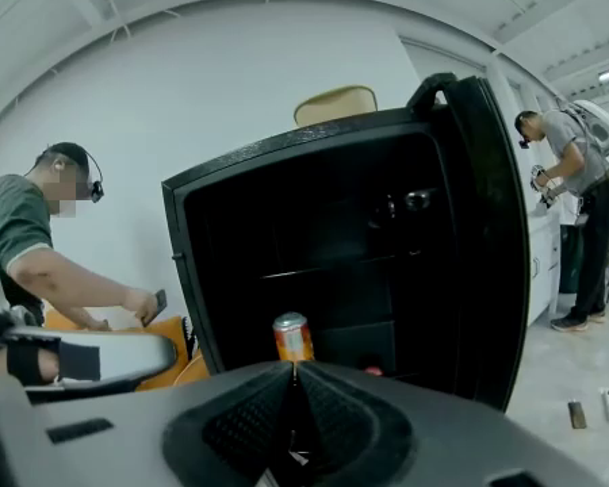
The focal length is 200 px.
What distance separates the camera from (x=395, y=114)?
0.644 feet

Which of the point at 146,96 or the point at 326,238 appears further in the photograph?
the point at 146,96

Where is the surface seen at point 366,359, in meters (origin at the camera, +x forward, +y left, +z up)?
(0.519, -0.180, -0.327)

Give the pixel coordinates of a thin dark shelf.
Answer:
(321, 272)

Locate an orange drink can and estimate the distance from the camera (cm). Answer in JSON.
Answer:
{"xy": [291, 336], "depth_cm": 31.9}

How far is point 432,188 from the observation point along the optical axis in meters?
0.220

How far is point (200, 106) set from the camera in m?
0.913

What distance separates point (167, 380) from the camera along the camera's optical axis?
2.000ft

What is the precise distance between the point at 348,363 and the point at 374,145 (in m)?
0.552

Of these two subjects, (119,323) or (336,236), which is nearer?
(336,236)

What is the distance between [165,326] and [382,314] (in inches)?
35.17

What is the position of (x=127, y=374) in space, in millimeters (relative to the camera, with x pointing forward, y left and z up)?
(83, 106, -77)

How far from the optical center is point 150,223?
0.880 metres

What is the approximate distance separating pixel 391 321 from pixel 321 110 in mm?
509

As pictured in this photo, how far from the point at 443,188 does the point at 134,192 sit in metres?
1.250

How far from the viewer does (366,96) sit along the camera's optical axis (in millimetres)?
214

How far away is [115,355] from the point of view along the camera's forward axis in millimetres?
83

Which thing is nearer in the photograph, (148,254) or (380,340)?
(380,340)

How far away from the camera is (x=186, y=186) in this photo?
24.3 cm
